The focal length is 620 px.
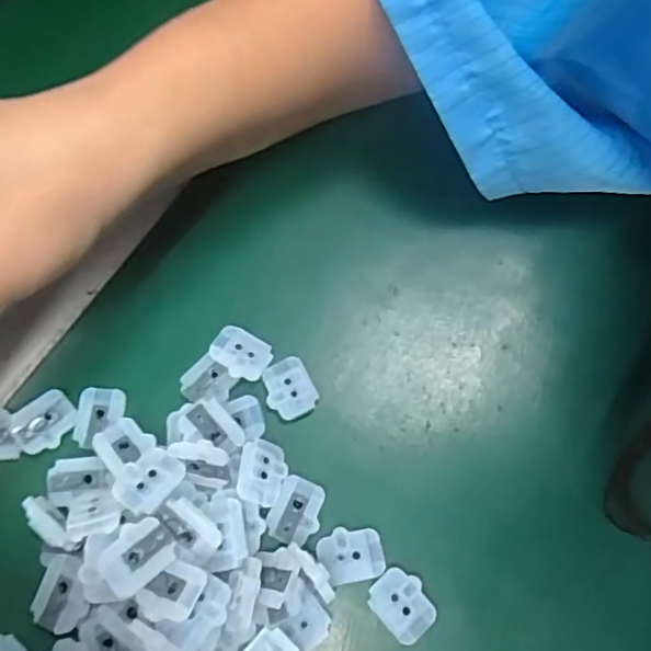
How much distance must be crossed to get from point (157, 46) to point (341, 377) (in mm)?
125

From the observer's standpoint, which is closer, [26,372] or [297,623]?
[297,623]

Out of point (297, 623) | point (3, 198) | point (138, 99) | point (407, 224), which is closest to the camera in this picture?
point (3, 198)

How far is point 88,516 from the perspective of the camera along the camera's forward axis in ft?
0.64

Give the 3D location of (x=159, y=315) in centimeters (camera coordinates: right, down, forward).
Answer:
(-6.4, -0.4, 23.8)

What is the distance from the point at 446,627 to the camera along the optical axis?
20.2cm

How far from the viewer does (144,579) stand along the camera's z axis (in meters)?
0.18

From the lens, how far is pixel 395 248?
0.816ft

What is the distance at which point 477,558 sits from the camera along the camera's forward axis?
21.0 cm

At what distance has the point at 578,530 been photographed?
21.2cm

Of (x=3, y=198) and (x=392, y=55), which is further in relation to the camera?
(x=392, y=55)

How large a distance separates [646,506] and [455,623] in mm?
77

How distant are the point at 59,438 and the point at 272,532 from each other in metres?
0.08

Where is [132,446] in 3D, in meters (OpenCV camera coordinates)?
(-0.065, 0.041, 0.209)

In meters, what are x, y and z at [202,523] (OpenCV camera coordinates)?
(-0.039, 0.062, 0.194)

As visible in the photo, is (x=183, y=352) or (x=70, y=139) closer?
(x=70, y=139)

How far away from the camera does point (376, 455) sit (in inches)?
8.76

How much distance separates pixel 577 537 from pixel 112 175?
188 mm

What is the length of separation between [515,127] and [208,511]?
0.17m

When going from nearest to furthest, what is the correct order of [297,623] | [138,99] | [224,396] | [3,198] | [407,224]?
[3,198]
[138,99]
[297,623]
[224,396]
[407,224]

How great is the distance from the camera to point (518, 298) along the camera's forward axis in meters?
0.24

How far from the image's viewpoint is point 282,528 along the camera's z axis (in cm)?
20.6

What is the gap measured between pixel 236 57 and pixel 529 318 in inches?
5.54
